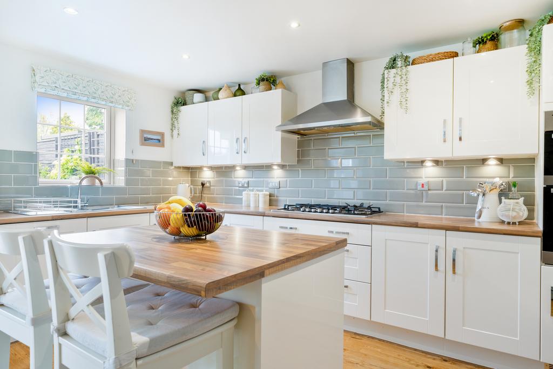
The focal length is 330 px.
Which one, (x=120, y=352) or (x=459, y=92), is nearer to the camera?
(x=120, y=352)

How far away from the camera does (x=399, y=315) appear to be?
253 cm

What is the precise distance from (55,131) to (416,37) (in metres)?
3.51

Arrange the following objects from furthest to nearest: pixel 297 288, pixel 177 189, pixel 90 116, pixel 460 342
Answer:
pixel 177 189 > pixel 90 116 > pixel 460 342 > pixel 297 288

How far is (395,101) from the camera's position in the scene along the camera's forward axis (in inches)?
111

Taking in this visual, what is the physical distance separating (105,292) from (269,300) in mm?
515

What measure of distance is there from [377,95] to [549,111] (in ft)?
4.53

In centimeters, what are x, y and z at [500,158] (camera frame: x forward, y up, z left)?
(263, 21, -176)

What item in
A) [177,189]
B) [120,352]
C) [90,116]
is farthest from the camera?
[177,189]

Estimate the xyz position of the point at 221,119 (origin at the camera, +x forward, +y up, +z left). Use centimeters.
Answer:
(396, 77, 66)

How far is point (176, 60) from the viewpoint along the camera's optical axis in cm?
330

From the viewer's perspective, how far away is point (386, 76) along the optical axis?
9.39ft

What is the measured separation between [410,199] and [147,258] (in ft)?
8.20

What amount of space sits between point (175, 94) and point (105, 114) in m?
0.94

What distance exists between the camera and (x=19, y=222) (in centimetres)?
253

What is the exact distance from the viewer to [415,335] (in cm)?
257

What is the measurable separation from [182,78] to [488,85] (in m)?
3.05

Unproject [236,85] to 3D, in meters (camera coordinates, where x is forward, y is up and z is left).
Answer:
(4.08, 1.20, 0.48)

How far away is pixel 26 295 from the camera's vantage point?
1369 mm

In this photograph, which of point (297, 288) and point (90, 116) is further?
point (90, 116)

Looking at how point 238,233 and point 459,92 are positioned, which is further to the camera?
point 459,92

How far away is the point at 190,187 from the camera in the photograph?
466cm

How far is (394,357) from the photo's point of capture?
2408 mm
